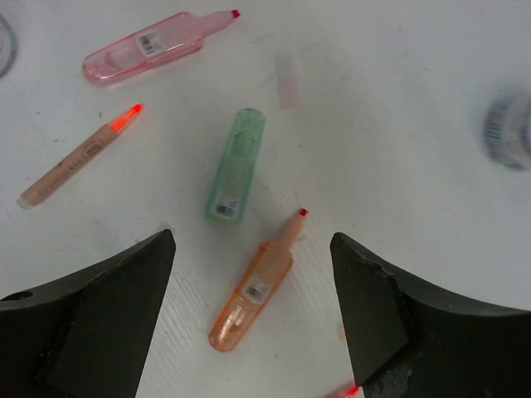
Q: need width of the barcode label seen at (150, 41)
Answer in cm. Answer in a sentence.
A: In reality, the barcode label seen at (150, 41) is 1.4 centimetres wide.
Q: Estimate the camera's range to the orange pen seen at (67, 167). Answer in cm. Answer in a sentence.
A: Judging by eye, the orange pen seen at (67, 167) is 22.2 centimetres from the camera.
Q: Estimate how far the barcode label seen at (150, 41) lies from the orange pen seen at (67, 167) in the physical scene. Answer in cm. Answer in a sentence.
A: The Euclidean distance from the orange pen seen at (67, 167) to the barcode label seen at (150, 41) measures 10.4 centimetres.
